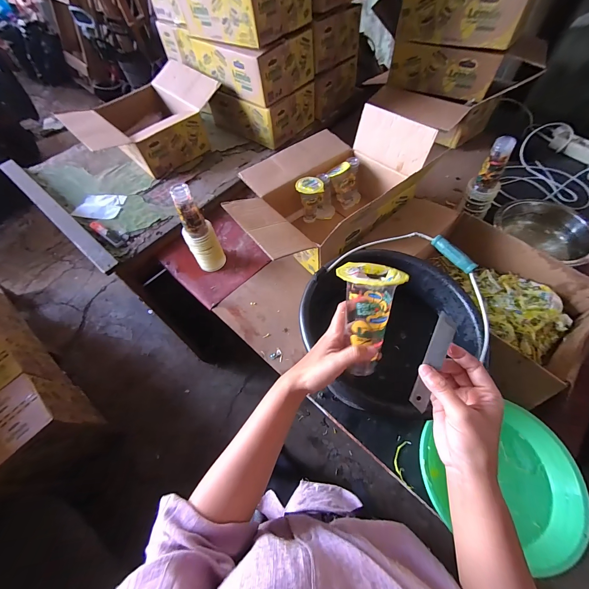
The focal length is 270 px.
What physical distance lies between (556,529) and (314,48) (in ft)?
4.259

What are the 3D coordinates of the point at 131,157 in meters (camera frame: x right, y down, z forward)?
(-0.603, -0.506, 1.015)

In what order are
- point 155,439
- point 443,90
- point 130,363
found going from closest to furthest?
point 443,90 < point 155,439 < point 130,363

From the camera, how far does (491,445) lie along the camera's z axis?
24.5 cm

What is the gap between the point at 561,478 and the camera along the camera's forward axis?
1.446 feet

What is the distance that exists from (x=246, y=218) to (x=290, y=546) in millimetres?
565

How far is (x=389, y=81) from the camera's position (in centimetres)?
96.4

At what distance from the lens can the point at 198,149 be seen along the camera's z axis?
99.5cm

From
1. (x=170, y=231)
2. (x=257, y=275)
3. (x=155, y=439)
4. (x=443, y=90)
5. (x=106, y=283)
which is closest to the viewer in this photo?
(x=257, y=275)

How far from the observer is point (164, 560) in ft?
0.762

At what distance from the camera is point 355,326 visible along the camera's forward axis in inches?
11.71

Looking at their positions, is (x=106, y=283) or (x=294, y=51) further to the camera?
(x=106, y=283)

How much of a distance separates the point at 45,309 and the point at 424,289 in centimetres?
212.9

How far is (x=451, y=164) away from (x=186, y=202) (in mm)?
913

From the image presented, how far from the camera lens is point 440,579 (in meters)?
0.266

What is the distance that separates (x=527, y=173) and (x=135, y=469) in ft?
5.834

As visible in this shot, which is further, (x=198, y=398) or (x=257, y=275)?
(x=198, y=398)

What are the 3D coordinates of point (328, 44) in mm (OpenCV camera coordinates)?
(114, -833, 914)

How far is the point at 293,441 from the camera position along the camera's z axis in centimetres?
114.4

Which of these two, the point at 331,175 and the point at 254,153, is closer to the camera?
the point at 331,175

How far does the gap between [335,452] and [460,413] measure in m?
1.015

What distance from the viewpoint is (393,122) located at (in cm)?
70.2

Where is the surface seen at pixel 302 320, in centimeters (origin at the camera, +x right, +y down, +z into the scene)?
(1.3, 4.1, 42.9)
